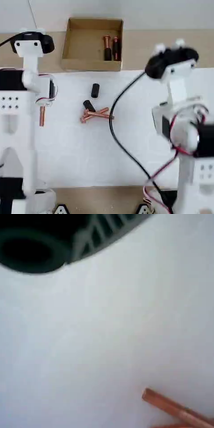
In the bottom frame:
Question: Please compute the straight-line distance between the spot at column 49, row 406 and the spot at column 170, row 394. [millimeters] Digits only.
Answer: 172

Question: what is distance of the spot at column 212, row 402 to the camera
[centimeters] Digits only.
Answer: 29.2

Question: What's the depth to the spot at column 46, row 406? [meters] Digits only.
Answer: 0.290

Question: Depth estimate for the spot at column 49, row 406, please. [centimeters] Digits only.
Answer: 29.0

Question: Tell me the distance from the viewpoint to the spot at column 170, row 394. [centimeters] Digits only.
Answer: 29.3

